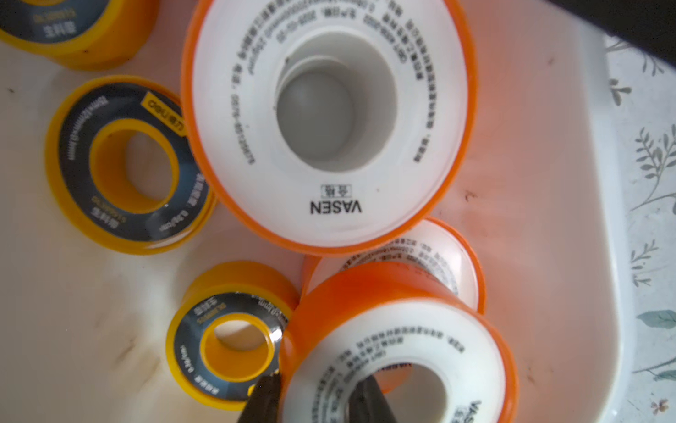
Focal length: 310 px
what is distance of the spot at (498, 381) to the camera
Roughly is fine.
Around 9 centimetres
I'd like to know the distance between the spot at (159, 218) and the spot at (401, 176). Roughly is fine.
Around 8 centimetres
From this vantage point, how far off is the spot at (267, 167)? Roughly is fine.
Around 7 centimetres
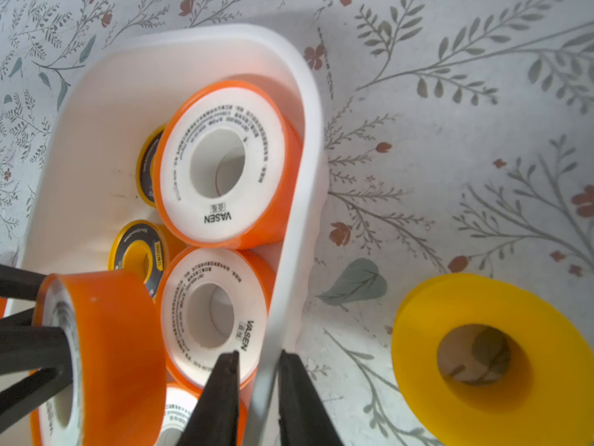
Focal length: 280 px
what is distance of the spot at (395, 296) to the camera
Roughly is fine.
Around 14 centimetres
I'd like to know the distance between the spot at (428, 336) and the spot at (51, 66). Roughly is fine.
Around 41 centimetres
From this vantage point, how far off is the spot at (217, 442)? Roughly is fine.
Around 6 centimetres
